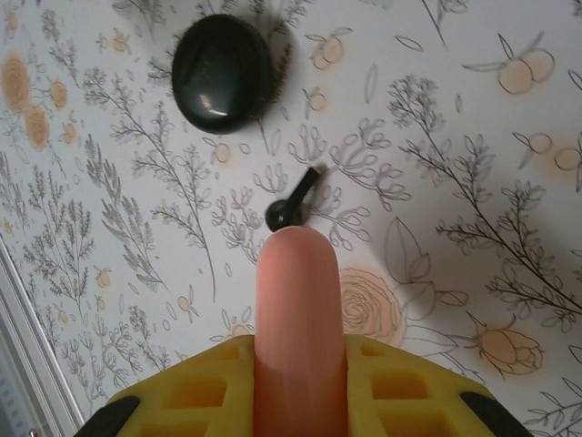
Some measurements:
<question>Is the black round disc at (223, 77) small enough across to fit a 2.8 centimetres opening?</question>
<answer>no</answer>
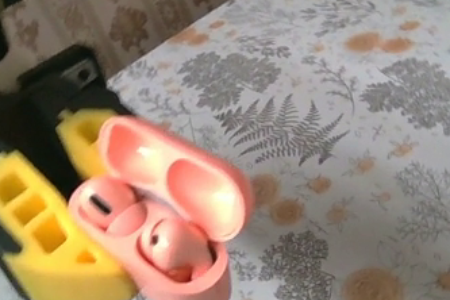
<question>Is the small glossy pink earbud at (177, 250) small enough across to fit a 5 centimetres opening?</question>
<answer>yes</answer>
